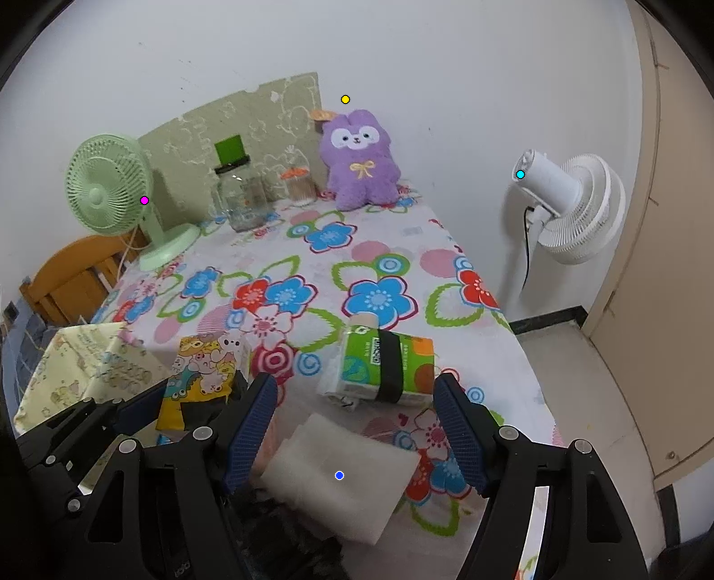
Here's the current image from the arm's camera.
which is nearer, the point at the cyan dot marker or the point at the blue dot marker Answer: the point at the blue dot marker
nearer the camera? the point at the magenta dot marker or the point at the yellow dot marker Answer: the point at the magenta dot marker
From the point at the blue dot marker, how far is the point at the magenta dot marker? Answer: 20.9 in
